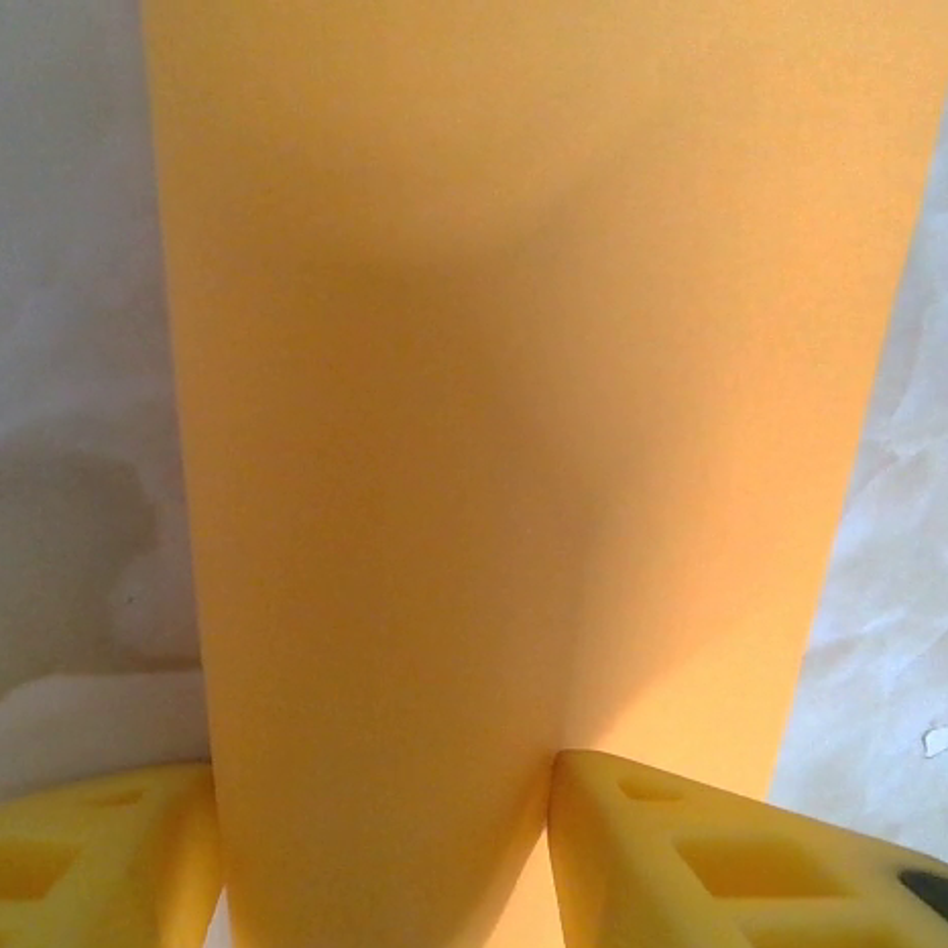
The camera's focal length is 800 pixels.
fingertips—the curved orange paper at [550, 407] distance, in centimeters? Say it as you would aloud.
Five centimetres
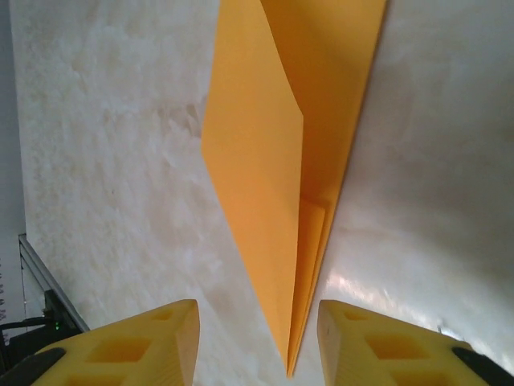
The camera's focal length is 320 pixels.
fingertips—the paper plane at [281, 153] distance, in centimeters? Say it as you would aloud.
Eight centimetres
